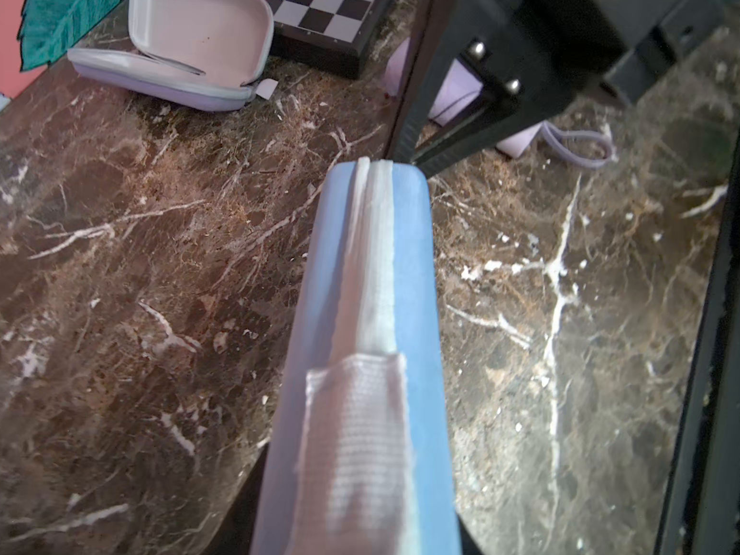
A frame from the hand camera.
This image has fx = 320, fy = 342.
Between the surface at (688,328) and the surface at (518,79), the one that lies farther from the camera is the surface at (688,328).
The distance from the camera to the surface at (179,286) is 272 millimetres.
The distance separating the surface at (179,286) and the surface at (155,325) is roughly 37 millimetres.
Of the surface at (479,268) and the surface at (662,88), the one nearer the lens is the surface at (479,268).
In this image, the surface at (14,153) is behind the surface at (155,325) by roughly 45 millimetres.
